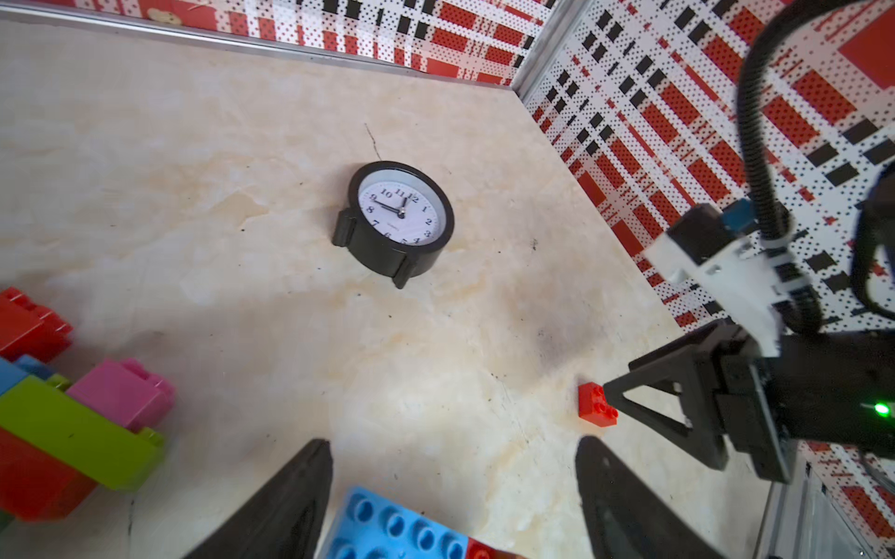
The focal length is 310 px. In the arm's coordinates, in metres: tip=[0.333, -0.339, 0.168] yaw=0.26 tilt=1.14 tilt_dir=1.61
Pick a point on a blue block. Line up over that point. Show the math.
Blue block: at (377, 530)
Where the gripper would land: (350, 487)
Error right in the picture ~ 0.001 m
Error up in the picture ~ -0.020 m
Picture right, in the arm's axes = (cos(yaw), sin(yaw)) = (cos(0.26), sin(0.26)) = (0.966, 0.257)
Picture up, in the arm's axes = (-sin(yaw), cos(yaw)) = (-0.257, 0.966)
Move = error right * picture right + error up * picture up = 0.001 * (0.966, 0.257) + (-0.020) * (-0.257, 0.966) = (0.006, -0.019) m
Target = tip + move = (0.333, -0.339) + (0.006, -0.019) = (0.339, -0.358) m
Length of the move = sqrt(0.006**2 + (-0.019)**2) = 0.01992 m
Lined up before the move (within 0.02 m)? 0.01992 < 0.02, so yes
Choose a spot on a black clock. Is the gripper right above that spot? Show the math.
Black clock: at (396, 220)
Where the gripper would land: (350, 487)
Error right in the picture ~ 0.000 m
Error up in the picture ~ 0.201 m
Picture right, in the arm's axes = (cos(yaw), sin(yaw)) = (cos(0.26), sin(0.26)) = (0.966, 0.257)
Picture up, in the arm's axes = (-sin(yaw), cos(yaw)) = (-0.257, 0.966)
Move = error right * picture right + error up * picture up = 0.000 * (0.966, 0.257) + 0.201 * (-0.257, 0.966) = (-0.052, 0.194) m
Target = tip + move = (0.333, -0.339) + (-0.052, 0.194) = (0.281, -0.145) m
Length of the move = sqrt((-0.052)**2 + 0.194**2) = 0.201 m
Lined up (within 0.02 m)? 0.201 >= 0.02, so no
